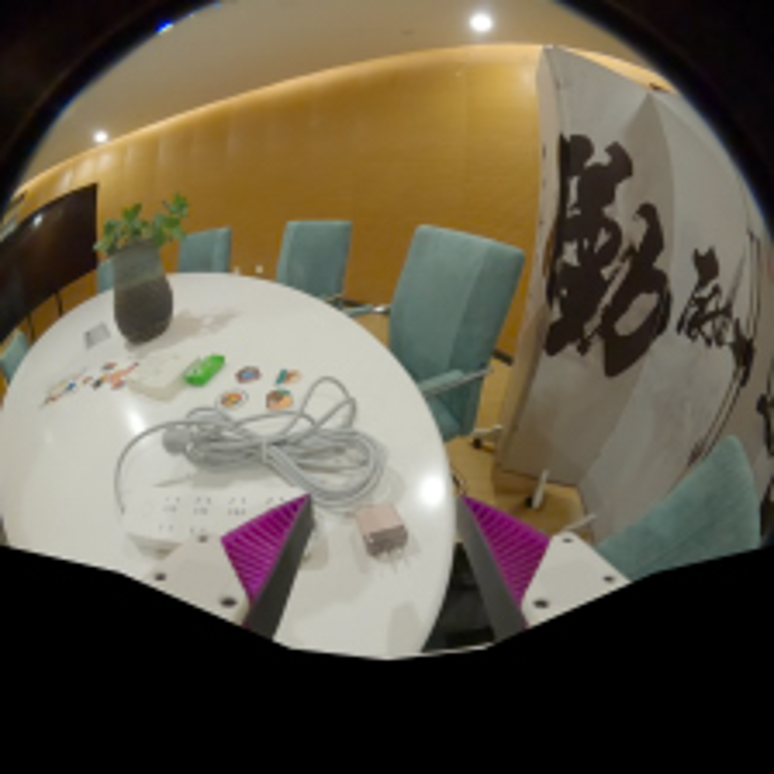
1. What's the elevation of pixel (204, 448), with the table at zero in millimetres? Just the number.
34
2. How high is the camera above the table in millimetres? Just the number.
284
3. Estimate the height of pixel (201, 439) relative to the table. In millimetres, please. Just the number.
47
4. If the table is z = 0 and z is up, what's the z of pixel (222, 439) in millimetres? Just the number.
40
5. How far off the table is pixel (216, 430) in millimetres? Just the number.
51
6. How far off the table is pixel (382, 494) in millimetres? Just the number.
0
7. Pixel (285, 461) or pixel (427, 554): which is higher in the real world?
pixel (285, 461)
